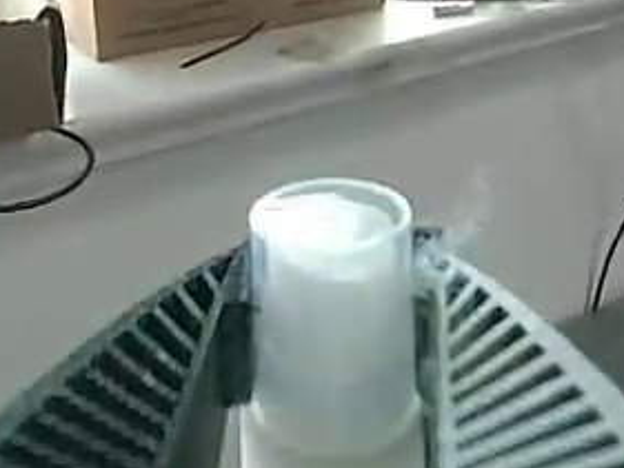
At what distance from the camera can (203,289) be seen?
128 mm

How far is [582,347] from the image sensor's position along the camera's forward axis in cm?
75.5

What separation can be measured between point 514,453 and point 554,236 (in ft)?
2.087

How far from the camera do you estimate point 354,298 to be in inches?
4.93

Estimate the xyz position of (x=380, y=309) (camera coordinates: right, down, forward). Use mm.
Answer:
(9, 9, 127)

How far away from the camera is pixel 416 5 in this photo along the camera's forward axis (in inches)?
23.76

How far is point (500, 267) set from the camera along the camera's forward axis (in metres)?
0.694

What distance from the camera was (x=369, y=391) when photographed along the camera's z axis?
0.130 m

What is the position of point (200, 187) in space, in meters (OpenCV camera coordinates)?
(-0.059, -0.025, 0.528)

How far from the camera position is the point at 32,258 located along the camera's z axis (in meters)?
0.490

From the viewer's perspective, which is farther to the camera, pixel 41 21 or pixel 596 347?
pixel 596 347

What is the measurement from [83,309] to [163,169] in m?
0.082

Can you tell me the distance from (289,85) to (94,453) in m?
0.428

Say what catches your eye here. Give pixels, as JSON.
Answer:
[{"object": "window sill", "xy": [256, 67]}]

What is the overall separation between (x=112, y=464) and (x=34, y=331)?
16.84 inches

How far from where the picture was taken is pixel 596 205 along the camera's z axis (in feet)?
2.379

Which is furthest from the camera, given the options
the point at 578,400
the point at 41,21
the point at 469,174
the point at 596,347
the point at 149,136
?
the point at 596,347

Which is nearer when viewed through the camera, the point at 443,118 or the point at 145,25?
the point at 145,25
